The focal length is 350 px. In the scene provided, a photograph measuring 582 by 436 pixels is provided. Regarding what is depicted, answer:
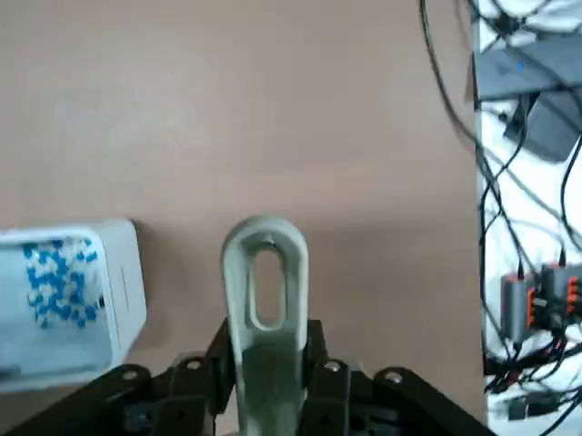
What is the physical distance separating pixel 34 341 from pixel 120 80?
1.061 feet

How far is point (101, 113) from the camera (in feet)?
1.36

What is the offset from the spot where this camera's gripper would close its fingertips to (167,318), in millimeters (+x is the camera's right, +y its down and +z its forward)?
(-156, 75, 306)

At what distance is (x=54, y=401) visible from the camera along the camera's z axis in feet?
1.50

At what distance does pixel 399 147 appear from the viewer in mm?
470

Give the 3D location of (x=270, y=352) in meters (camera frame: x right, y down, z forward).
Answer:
(-0.008, 0.048, 0.131)

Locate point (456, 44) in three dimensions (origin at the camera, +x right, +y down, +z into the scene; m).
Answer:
(0.216, -0.236, 0.460)

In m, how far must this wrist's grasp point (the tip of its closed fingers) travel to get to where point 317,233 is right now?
0.32

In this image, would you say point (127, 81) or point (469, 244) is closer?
point (127, 81)

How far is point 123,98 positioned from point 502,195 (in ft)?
1.70

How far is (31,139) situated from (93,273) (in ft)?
0.57

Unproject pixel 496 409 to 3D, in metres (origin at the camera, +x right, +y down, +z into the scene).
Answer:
(0.320, 0.293, 0.549)

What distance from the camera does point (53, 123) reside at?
1.343 feet

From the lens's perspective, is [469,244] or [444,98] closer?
[444,98]

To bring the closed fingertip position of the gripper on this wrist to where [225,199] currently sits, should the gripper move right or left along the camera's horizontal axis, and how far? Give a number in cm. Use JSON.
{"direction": "left", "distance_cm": 7.8}

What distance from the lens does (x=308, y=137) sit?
1.485ft

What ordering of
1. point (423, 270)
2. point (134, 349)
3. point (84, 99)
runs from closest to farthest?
point (84, 99) < point (134, 349) < point (423, 270)

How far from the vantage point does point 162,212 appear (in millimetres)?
441

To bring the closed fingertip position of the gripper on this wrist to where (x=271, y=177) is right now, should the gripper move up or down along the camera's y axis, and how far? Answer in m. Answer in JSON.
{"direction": "up", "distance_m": 0.109}

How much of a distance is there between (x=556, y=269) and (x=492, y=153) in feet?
0.64

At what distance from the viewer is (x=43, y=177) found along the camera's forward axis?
416 millimetres

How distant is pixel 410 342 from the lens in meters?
0.51

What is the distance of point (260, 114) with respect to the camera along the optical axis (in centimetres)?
44.1

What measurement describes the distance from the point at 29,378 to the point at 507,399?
2.099ft

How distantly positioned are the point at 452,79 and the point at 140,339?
0.54m

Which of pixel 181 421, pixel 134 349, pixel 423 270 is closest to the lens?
pixel 181 421

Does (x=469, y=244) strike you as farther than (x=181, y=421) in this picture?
Yes
